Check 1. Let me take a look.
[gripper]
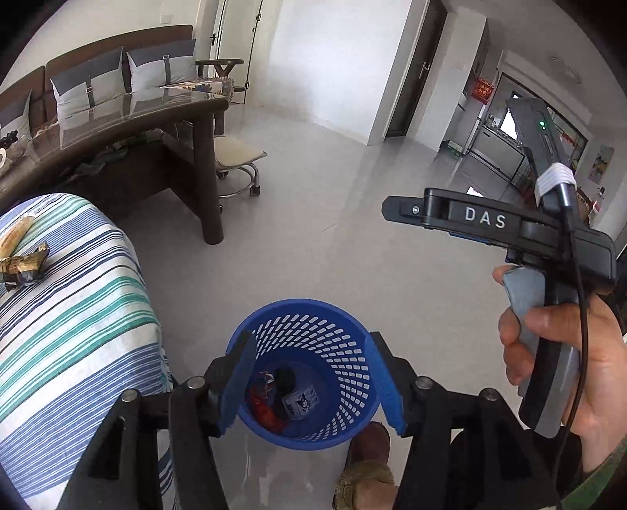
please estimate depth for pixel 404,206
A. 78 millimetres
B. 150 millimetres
B.
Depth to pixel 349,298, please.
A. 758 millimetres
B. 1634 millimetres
A.
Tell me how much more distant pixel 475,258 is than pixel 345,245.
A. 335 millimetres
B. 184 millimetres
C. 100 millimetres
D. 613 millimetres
B.
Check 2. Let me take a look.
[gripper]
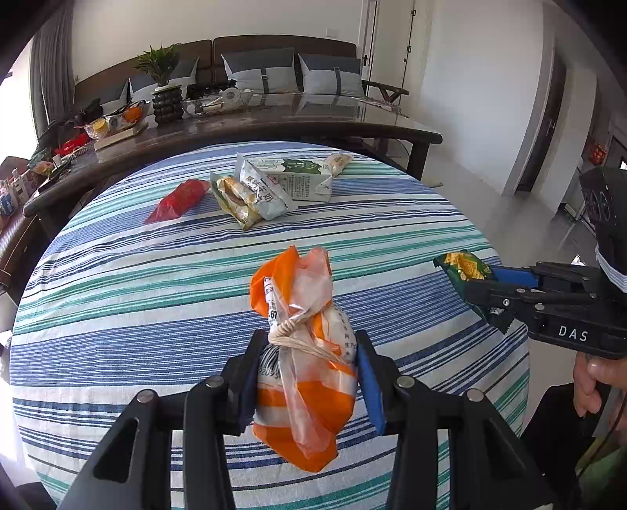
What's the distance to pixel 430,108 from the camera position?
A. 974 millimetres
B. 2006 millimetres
B.
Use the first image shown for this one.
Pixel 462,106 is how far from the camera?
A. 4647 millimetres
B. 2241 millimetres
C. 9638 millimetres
B.
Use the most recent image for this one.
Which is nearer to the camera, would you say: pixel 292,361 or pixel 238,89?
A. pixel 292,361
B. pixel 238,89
A.
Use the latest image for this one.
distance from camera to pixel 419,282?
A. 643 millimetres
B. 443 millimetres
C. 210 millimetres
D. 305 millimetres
C.
